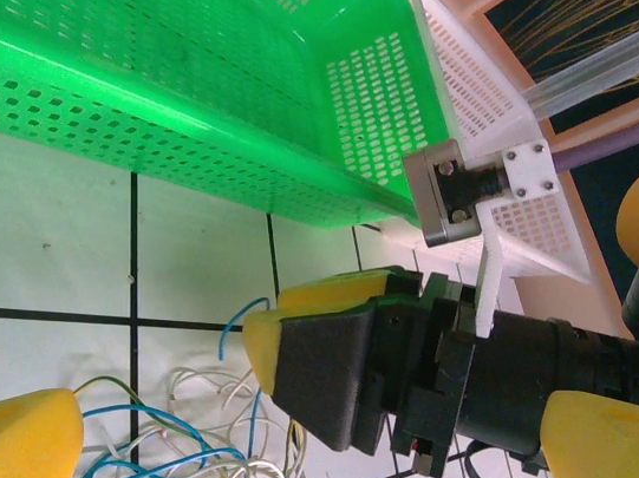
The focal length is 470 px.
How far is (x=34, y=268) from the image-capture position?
19.3 cm

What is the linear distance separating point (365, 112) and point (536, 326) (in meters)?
0.25

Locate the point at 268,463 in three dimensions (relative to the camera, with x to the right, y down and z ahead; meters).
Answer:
(-0.027, 0.119, 0.245)

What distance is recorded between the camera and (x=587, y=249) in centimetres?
69.9

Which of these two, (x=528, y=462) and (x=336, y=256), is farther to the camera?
(x=336, y=256)

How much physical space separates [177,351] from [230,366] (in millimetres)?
34

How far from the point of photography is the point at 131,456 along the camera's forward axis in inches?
7.76

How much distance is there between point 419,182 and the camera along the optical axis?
0.609ft

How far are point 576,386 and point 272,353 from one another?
11.5 centimetres

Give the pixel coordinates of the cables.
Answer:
[182, 465]

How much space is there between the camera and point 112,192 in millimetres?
234

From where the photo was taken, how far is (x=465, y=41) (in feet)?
1.67

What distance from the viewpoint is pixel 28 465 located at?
2.99 inches

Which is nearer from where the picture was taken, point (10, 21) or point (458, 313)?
point (10, 21)

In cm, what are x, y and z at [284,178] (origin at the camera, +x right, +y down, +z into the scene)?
(-1.8, -3.1, 23.8)

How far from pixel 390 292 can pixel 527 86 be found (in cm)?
66.0

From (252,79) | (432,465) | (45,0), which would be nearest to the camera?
(432,465)

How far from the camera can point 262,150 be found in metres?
0.18
